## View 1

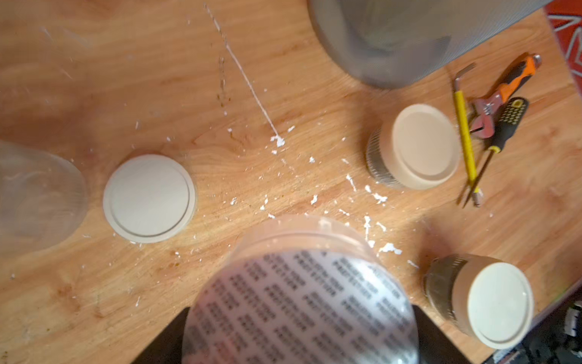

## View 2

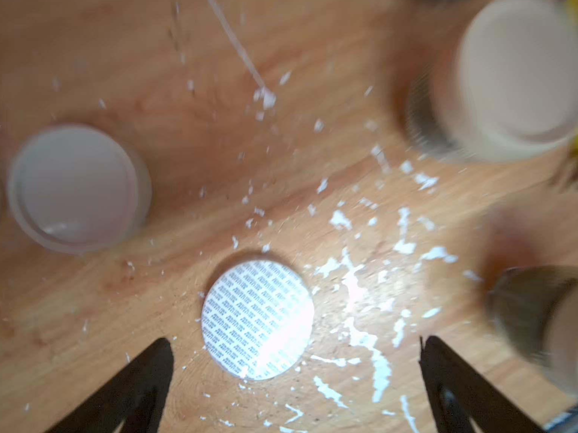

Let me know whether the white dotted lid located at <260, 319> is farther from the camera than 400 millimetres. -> No
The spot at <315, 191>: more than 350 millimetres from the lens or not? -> No
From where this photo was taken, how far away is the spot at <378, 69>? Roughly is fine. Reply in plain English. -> I'd estimate 201 millimetres.
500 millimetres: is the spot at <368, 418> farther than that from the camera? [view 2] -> No
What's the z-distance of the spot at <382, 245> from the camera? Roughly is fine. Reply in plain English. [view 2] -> It's roughly 209 millimetres from the lens.
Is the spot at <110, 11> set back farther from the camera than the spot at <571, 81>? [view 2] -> Yes
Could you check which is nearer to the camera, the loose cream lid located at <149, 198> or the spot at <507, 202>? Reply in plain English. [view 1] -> Closer: the loose cream lid located at <149, 198>
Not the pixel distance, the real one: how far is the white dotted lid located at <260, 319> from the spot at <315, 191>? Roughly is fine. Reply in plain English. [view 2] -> Roughly 102 millimetres.
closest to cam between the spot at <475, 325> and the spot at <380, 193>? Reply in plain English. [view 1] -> Closer: the spot at <475, 325>
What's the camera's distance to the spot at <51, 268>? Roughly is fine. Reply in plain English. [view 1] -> I'd say 244 millimetres.
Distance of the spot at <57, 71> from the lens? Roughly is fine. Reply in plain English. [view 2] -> The spot at <57, 71> sits about 183 millimetres away.
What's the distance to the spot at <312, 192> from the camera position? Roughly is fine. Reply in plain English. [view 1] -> About 306 millimetres.
